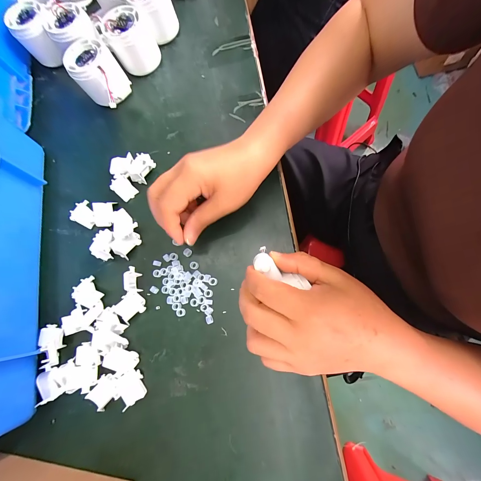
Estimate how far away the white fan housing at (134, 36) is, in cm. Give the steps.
Edges: (113, 8), (149, 74)
True span ≈ 10.3 cm
Apparent span = sqrt((149 - 113)^2 + (74 - 8)^2) = 75 px
Focal length ≈ 230 px
Distance from the camera = focal length * true span / apparent span = 230 * 10.3 / 75 = 31.6 cm
